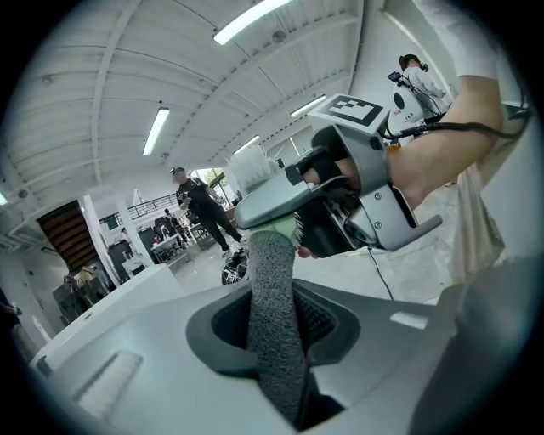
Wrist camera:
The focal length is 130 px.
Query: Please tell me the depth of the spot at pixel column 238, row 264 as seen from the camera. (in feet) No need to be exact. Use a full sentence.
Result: From the look of it, the spot at pixel column 238, row 264 is 4 feet from the camera.
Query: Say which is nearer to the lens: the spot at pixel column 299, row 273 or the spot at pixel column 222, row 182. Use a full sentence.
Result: When the spot at pixel column 299, row 273 and the spot at pixel column 222, row 182 are compared by distance to the camera, the closer is the spot at pixel column 299, row 273.
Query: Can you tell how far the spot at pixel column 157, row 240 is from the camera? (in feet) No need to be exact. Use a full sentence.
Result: The camera sees the spot at pixel column 157, row 240 at a depth of 8 feet.
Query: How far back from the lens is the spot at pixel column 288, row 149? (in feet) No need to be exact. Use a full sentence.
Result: Relative to the camera, the spot at pixel column 288, row 149 sits at a depth of 17 feet.
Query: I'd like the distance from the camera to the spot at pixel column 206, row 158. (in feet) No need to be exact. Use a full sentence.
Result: The spot at pixel column 206, row 158 has a depth from the camera of 14 feet.
